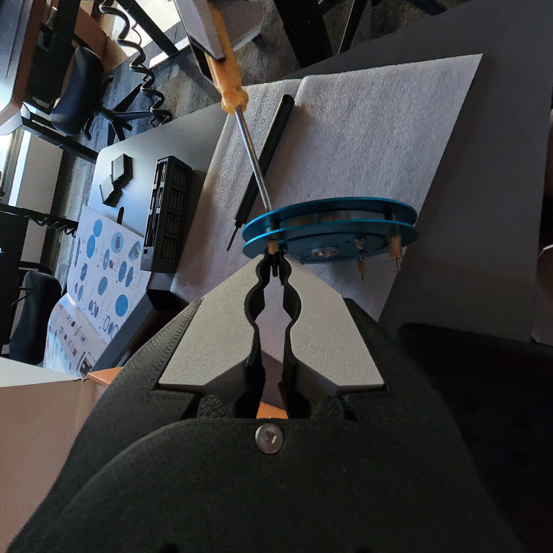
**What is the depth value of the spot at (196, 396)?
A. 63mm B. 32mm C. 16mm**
A.

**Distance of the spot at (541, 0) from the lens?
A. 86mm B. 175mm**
B.

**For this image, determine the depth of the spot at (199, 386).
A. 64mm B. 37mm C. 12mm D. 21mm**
A.

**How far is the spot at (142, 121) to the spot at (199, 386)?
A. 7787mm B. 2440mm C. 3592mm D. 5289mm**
B.

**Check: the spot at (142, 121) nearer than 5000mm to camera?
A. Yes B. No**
A.

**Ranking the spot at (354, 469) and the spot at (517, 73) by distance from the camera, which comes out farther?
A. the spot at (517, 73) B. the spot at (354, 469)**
A.

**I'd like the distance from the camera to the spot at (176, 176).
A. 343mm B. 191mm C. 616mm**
A.

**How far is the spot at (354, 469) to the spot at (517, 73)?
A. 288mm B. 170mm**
A.

